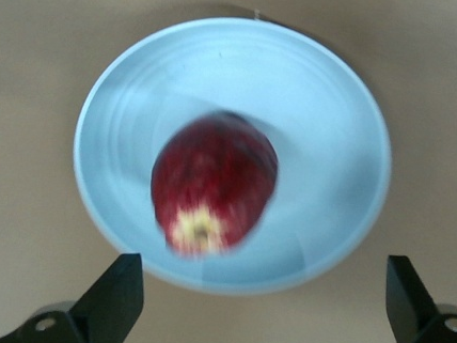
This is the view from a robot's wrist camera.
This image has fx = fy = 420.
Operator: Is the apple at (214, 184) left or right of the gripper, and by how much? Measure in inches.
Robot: To line the gripper up with the apple at (214, 184), it needs to move 1.2 inches to the left.
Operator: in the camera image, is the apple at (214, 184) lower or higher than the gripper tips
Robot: In the camera image, the apple at (214, 184) appears higher than the gripper tips.
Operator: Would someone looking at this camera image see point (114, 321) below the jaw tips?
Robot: Yes.
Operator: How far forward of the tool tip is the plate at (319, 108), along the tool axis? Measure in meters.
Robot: Along where the gripper points, the separation between its tips and the plate at (319, 108) is 0.115 meters.
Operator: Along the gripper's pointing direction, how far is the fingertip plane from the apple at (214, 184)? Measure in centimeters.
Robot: The forward offset of the apple at (214, 184) from the gripper's fingertips along the tool axis is 5.3 centimeters.
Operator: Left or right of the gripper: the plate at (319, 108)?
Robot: Relative to the end effector, the plate at (319, 108) falls on the right.
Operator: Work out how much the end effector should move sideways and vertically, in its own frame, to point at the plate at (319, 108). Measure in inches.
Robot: The in-plane displacement from the gripper axis to the plate at (319, 108) amounts to 1.2 inches to the right and 2.4 inches up.
